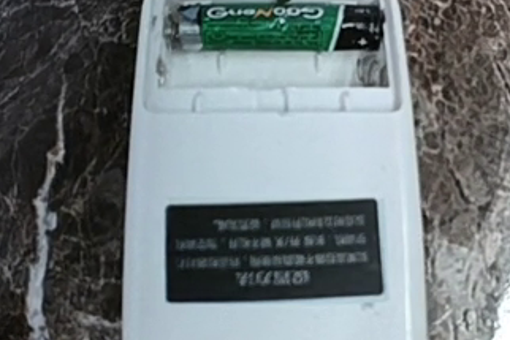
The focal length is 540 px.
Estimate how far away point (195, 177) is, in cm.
9.5
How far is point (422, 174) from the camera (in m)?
0.127
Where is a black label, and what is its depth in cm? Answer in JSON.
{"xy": [312, 250], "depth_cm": 9.1}
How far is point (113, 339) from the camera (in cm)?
12.7
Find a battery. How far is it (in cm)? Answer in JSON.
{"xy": [206, 26], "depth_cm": 11.0}
